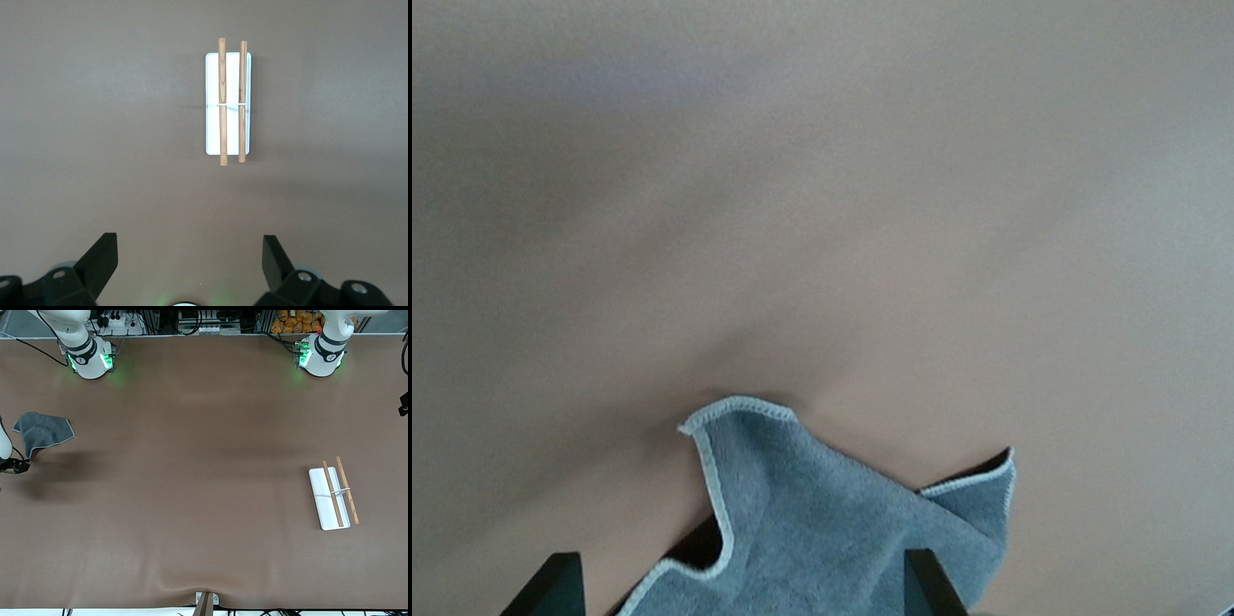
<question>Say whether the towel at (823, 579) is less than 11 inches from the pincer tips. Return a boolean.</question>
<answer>true</answer>
